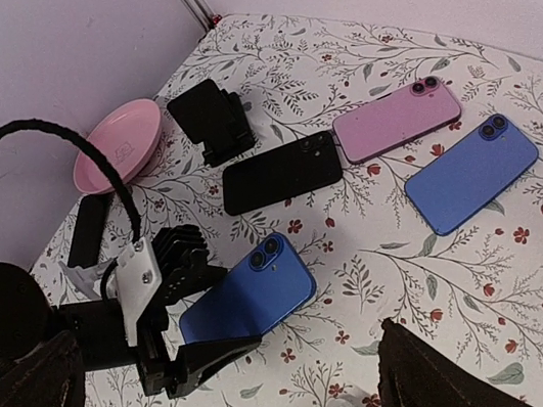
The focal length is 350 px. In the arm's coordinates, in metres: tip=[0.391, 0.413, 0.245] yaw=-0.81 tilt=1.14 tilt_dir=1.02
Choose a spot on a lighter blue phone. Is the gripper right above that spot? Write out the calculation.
Lighter blue phone: pixel (455, 186)
Going straight down, the gripper lands at: (359, 369)
Error right in the picture: about 0.127 m
Error up in the picture: about 0.144 m
Picture right, in the arm's axes = (cos(yaw), sin(yaw)) = (cos(-0.81), sin(-0.81)) = (0.689, -0.724)
Picture up, in the arm's axes = (-sin(yaw), cos(yaw)) = (0.724, 0.689)
Move = error right * picture right + error up * picture up = 0.127 * (0.689, -0.724) + 0.144 * (0.724, 0.689) = (0.192, 0.007) m
Goal = tip + move = (0.391, 0.413) + (0.192, 0.007) = (0.583, 0.420) m
Length of the move = sqrt(0.192^2 + 0.007^2) = 0.192 m
Lined up (within 0.02 m)? 0.192 >= 0.02, so no
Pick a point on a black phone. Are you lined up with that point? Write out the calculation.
Black phone: pixel (303, 166)
Going straight down, the gripper lands at: (359, 369)
Error right in the picture: about -0.024 m
Error up in the picture: about 0.224 m
Picture right, in the arm's axes = (cos(yaw), sin(yaw)) = (cos(-0.81), sin(-0.81)) = (0.689, -0.724)
Picture up, in the arm's axes = (-sin(yaw), cos(yaw)) = (0.724, 0.689)
Move = error right * picture right + error up * picture up = -0.024 * (0.689, -0.724) + 0.224 * (0.724, 0.689) = (0.146, 0.172) m
Goal = tip + move = (0.391, 0.413) + (0.146, 0.172) = (0.537, 0.585) m
Length of the move = sqrt(0.146^2 + 0.172^2) = 0.226 m
Lined up (within 0.02 m)? 0.226 >= 0.02, so no
